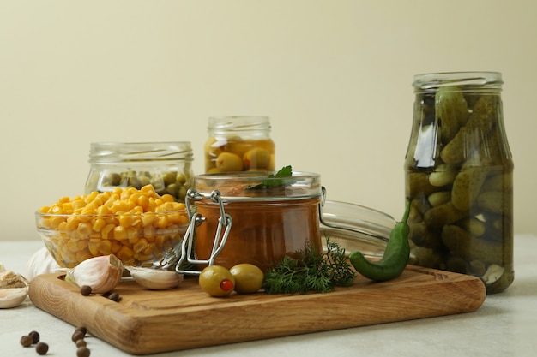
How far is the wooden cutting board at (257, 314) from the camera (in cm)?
75.1
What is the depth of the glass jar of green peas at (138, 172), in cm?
98.4
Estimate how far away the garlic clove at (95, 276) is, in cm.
78.9
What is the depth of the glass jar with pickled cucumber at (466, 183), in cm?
86.2
